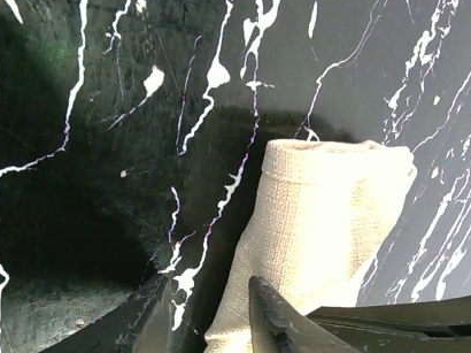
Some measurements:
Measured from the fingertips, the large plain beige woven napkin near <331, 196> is 4.9 cm away.
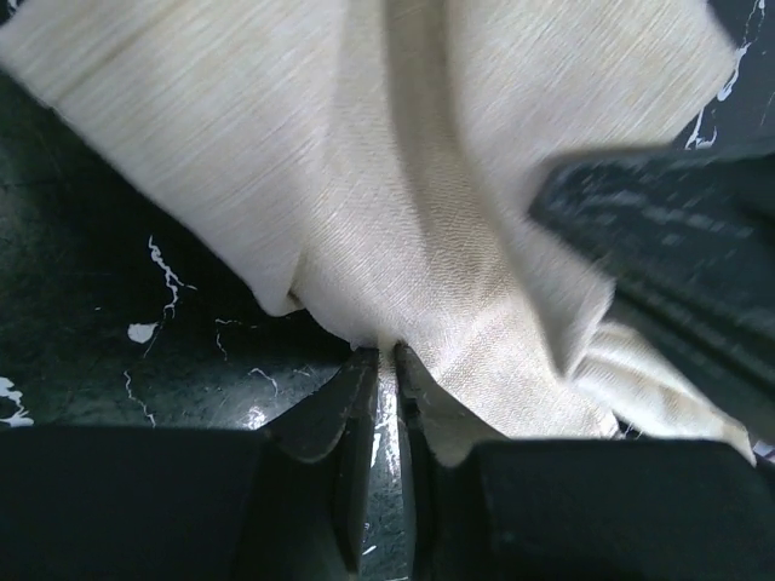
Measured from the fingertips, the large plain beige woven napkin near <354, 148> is 6.7 cm away.
